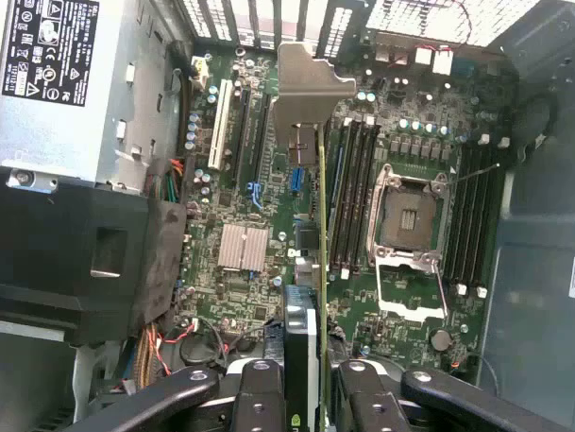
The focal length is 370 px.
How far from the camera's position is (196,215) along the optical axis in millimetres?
367

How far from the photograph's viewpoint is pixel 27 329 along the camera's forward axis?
229 mm

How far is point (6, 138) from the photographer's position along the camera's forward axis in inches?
8.69

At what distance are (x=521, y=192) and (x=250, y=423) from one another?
36.2cm

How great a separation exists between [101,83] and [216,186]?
158 millimetres

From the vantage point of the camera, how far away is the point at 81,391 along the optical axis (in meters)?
0.243

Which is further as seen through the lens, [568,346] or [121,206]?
[568,346]

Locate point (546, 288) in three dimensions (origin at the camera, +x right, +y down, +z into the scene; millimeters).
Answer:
(207, 58, 294)

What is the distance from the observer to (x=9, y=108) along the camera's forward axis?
221mm

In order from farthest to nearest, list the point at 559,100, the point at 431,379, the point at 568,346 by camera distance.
the point at 559,100
the point at 568,346
the point at 431,379

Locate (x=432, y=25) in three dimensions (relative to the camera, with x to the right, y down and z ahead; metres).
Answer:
(0.124, -0.162, 0.319)

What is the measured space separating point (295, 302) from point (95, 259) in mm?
154

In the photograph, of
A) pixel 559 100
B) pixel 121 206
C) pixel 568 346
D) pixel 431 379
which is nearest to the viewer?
pixel 431 379

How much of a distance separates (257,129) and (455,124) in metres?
0.199

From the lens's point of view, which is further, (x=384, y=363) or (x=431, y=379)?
(x=384, y=363)

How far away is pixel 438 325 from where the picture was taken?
14.56 inches

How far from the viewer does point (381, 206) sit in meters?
0.372

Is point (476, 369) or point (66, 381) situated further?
point (476, 369)

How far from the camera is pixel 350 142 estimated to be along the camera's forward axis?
367 mm

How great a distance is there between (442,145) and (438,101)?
4.4cm

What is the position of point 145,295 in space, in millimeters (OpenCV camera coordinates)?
(-104, 58, 271)

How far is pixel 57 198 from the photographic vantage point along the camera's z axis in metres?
0.220

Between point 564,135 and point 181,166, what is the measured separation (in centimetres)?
32.8
